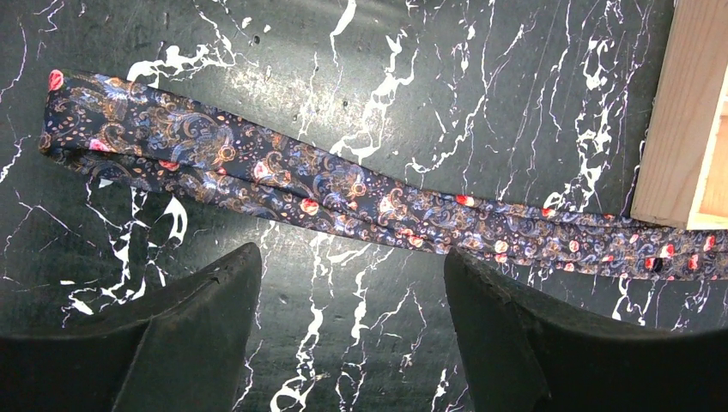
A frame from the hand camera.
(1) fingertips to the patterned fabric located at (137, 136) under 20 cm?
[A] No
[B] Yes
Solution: [B] Yes
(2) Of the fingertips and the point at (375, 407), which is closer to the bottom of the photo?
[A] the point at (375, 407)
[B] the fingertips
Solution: [A] the point at (375, 407)
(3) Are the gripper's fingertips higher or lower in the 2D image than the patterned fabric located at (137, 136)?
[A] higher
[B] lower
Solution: [B] lower
